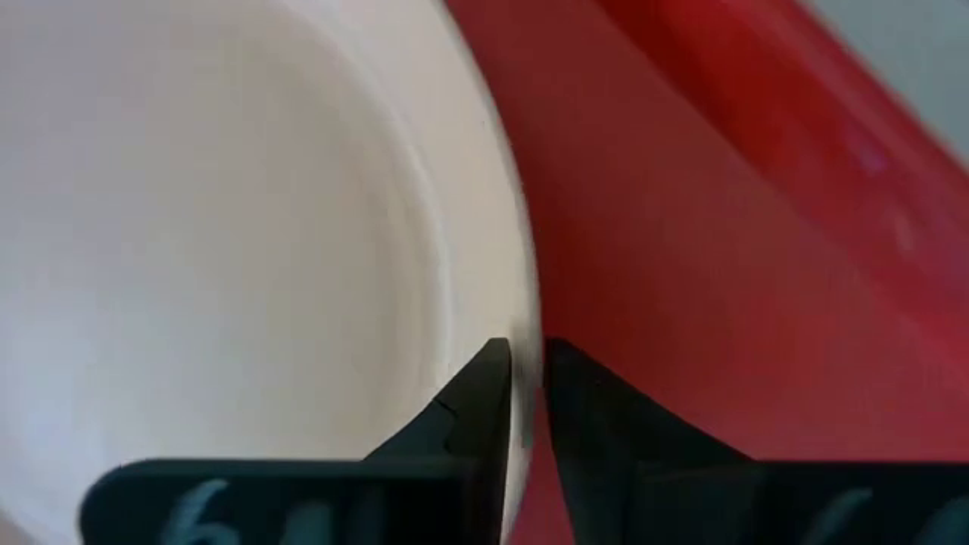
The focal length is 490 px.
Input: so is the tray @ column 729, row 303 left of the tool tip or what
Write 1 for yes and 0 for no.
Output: 0
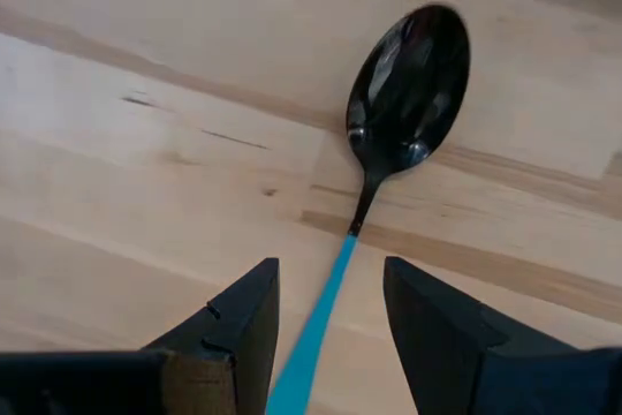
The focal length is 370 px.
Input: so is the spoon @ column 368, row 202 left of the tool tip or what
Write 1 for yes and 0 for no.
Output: 0
